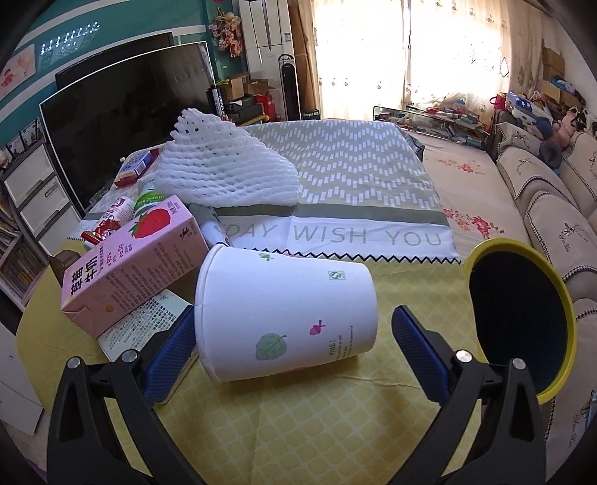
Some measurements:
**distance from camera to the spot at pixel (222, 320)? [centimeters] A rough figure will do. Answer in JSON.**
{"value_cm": 9}

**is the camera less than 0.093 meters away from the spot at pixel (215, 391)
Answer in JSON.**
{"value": false}

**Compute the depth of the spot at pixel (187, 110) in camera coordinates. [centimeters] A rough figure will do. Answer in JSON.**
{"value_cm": 17}

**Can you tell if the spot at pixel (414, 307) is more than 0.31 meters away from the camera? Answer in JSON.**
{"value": false}

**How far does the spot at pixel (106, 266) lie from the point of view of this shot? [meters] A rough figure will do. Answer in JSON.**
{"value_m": 0.11}

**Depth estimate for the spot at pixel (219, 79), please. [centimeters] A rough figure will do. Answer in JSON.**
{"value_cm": 185}

